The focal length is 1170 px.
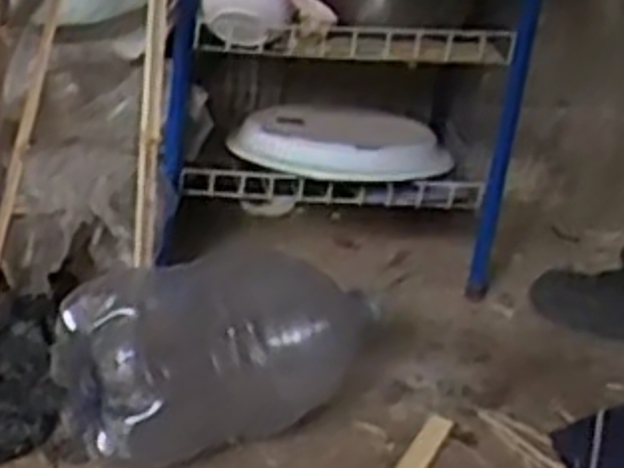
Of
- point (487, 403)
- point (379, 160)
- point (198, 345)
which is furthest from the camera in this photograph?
point (379, 160)

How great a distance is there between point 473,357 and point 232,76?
2.210 ft

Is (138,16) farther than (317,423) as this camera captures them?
Yes

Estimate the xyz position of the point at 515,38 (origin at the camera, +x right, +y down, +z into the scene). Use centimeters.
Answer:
(30.4, -29.5, 179.6)

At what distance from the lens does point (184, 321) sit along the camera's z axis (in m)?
1.543

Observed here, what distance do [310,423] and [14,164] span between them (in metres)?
0.519

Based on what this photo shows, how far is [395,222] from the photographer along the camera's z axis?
207.0 cm

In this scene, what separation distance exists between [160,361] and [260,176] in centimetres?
43.5

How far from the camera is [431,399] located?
5.450 feet

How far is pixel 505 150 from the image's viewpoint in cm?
188.0

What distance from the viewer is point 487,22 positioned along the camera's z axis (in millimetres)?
1817

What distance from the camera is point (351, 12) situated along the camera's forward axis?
6.185 ft

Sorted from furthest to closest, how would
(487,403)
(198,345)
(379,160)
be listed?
1. (379,160)
2. (487,403)
3. (198,345)

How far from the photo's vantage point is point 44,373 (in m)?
1.526

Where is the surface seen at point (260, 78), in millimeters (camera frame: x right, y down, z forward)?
(-93, -280, 2104)

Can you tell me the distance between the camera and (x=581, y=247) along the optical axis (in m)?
2.168

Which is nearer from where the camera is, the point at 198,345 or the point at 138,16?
the point at 198,345

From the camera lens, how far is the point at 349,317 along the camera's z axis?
5.123 feet

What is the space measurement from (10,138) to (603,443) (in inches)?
33.59

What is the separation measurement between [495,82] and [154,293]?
2.047 feet

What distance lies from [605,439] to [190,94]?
2.512 feet

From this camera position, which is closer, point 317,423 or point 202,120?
point 317,423

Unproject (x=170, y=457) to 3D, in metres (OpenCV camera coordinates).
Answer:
(-0.176, 0.277, 1.454)
